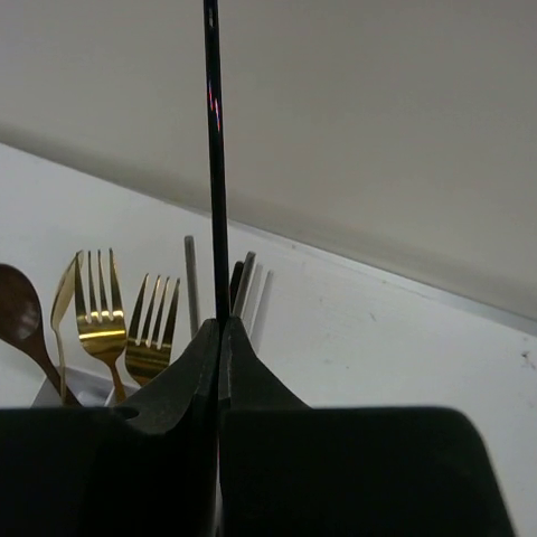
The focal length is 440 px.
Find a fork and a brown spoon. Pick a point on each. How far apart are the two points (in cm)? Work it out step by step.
Fork: at (102, 330), depth ~ 22.1 cm
Brown spoon: at (3, 301), depth ~ 23.4 cm
Offset in the image plane ~ 5.8 cm
Depth offset = 23.4 - 22.1 = 1.3 cm
Distance = sqrt(offset in the image plane**2 + depth offset**2) = sqrt(5.8**2 + 1.3**2) = 5.9 cm
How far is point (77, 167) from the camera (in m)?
0.421
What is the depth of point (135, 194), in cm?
40.7
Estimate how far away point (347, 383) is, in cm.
34.6
